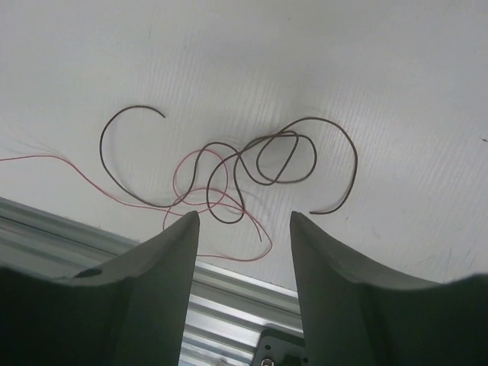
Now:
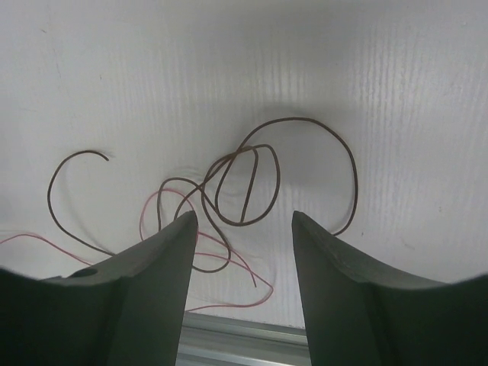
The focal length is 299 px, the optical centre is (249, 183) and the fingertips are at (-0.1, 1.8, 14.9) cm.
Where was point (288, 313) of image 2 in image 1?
[279, 270]
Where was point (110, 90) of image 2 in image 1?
[187, 62]
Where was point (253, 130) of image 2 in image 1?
[296, 120]
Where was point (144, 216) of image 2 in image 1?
[180, 169]
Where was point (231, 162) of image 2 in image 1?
[270, 141]
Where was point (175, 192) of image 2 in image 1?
[215, 154]
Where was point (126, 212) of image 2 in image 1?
[164, 162]
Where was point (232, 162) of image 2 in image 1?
[271, 141]
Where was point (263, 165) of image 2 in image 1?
[298, 151]
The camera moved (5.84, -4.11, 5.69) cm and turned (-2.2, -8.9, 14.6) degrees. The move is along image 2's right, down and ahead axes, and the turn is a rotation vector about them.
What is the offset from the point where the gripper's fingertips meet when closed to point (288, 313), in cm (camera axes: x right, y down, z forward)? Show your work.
Same point in image 1: (279, 270)
Lens distortion: small
Without the rotation = (279, 270) rotated by (2.2, 8.9, -14.6) degrees = (346, 244)
Disparity in y = 244 - 313 = -69 px
Pixels from centre = 244 - 183 = 61 px
Depth = (focal length * move down - pixels from centre * move ahead) / disparity = (299 * (-4.11) - 61 * 5.69) / (-69) = (-1228.89 - 347.09) / (-69) = -1575.98 / (-69) = 22.8 cm
Right of the camera = (x - centre x) * depth / focal length = (288 - 249) * 22.8 / 299 = 3.0 cm
Down from the camera = (y - centre y) * depth / focal length = (313 - 183) * 22.8 / 299 = 9.9 cm
From the fingertips = (right, down, depth) - fingertips = (3.0, 9.9, 22.8) - (-0.1, 1.8, 14.9) = (3.1, 8.1, 7.9) cm
Would the fingertips close on that exact spot? no
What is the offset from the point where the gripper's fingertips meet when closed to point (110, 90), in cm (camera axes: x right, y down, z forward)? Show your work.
Same point in image 1: (187, 62)
Lens distortion: small
Without the rotation = (187, 62) rotated by (2.2, 8.9, -14.6) degrees = (204, 66)
Disparity in x = 204 - 110 = 94 px
Pixels from centre = 204 - 249 = -45 px
Depth = (focal length * move right - pixels from centre * move ahead) / disparity = (299 * 5.84 - (-45) * 5.69) / 94 = (1746.16 - (-256.05)) / 94 = 2002.21 / 94 = 21.3 cm
Right of the camera ≈ -10.1 cm
Down from the camera ≈ -6.8 cm
From the fingertips = (right, down, depth) - fingertips = (-10.1, -6.8, 21.3) - (-0.1, 1.8, 14.9) = (-10.0, -8.6, 6.4) cm
Would the fingertips close on that exact spot? no
